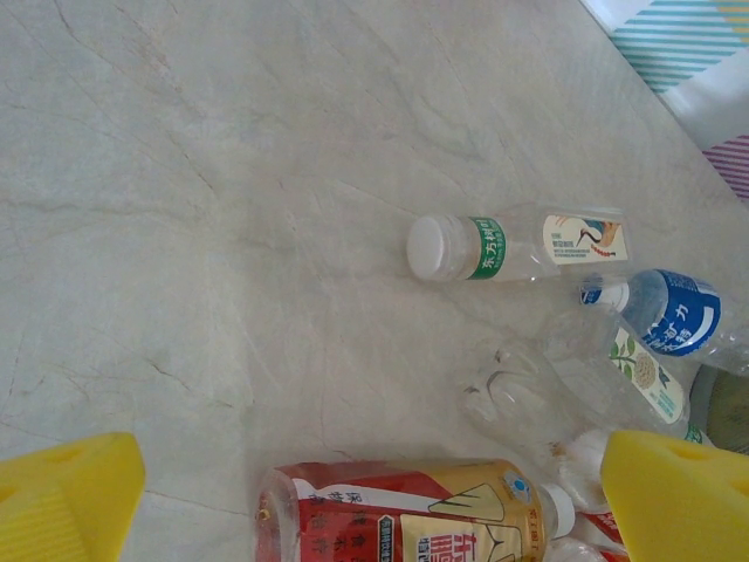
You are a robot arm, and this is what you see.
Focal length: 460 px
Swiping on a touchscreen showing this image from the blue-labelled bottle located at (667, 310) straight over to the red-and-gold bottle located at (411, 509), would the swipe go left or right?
left
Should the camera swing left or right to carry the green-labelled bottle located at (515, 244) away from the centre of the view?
left
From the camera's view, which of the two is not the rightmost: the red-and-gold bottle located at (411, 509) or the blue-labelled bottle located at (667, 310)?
the red-and-gold bottle
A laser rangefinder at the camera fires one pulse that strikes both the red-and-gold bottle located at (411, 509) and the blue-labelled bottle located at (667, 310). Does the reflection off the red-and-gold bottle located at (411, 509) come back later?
no
